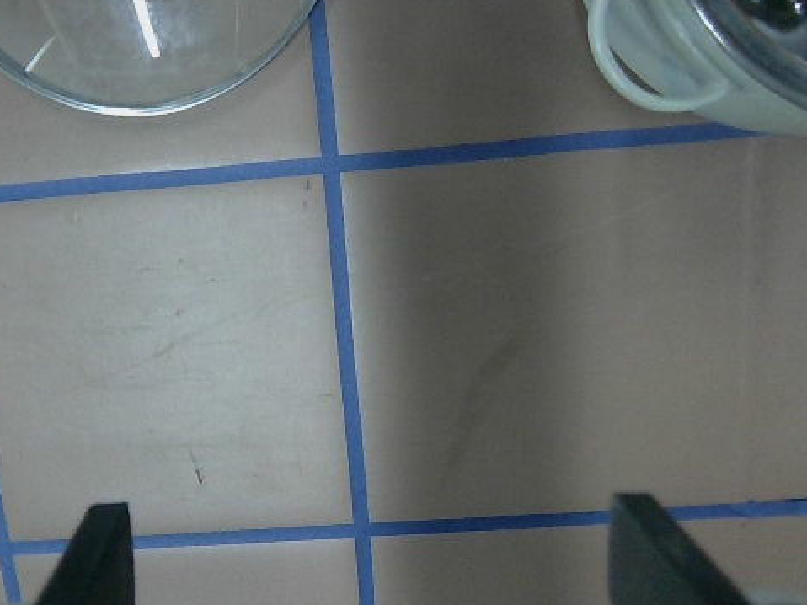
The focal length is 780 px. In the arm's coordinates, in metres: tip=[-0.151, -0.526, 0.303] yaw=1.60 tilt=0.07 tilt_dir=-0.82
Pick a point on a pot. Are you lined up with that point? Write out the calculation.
Pot: at (676, 48)
Going straight down, the gripper lands at: (357, 249)
Offset right in the image ≈ 0.136 m
Offset up in the image ≈ 0.105 m
Image right, in the arm's axes = (cos(yaw), sin(yaw)) = (cos(1.60), sin(1.60)) = (-0.029, 1.000)
Image up, in the arm's axes = (-sin(yaw), cos(yaw)) = (-1.000, -0.029)
Move = offset right * image right + offset up * image up = 0.136 * (-0.029, 1.000) + 0.105 * (-1.000, -0.029) = (-0.109, 0.133) m
Goal = tip + move = (-0.151, -0.526) + (-0.109, 0.133) = (-0.260, -0.393) m
Distance to move = sqrt((-0.109)^2 + 0.133^2) = 0.172 m
Lined up (within 0.02 m)? 0.172 >= 0.02, so no
